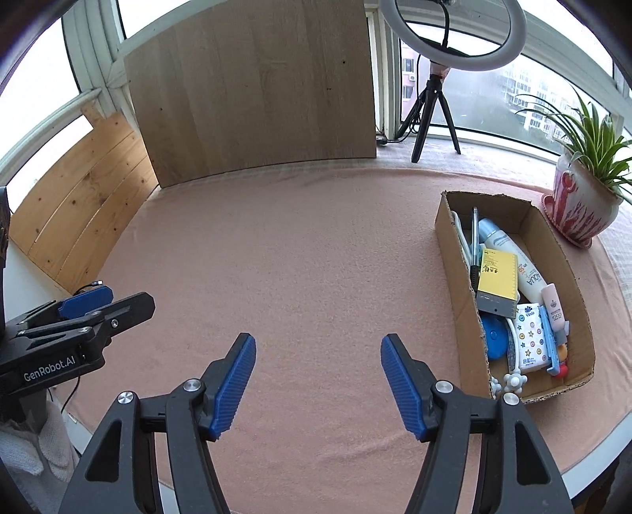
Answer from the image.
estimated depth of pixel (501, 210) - 269mm
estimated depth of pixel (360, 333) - 252mm
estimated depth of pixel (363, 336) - 249mm
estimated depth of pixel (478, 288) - 220mm
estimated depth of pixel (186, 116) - 398mm
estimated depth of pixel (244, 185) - 449mm
